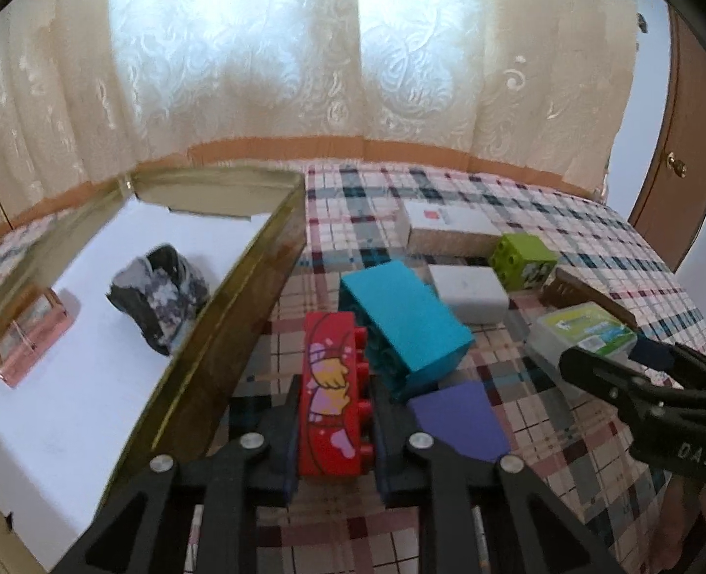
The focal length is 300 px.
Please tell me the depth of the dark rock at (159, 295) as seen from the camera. 12.5 centimetres
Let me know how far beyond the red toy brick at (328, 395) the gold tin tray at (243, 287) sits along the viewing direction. 3.2 centimetres
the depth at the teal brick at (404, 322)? 13.3 centimetres
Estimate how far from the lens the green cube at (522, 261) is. 18.6 centimetres
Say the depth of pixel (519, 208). 32.0 centimetres
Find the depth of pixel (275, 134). 31.4 centimetres
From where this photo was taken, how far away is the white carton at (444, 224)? 21.3 centimetres
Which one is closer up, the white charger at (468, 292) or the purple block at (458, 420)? the purple block
